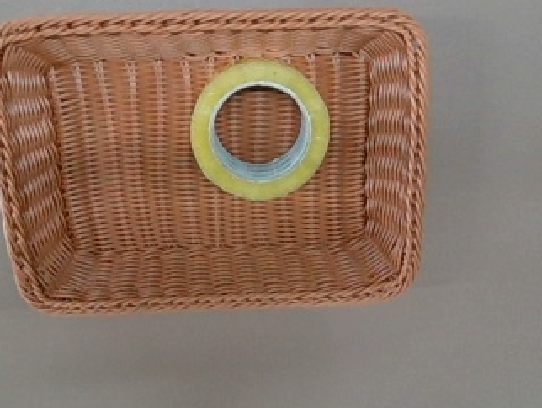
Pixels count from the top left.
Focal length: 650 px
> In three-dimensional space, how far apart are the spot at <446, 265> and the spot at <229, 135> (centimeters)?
24.6 centimeters
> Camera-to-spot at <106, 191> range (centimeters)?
57.7 centimeters
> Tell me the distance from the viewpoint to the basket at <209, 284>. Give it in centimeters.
56.4 centimeters
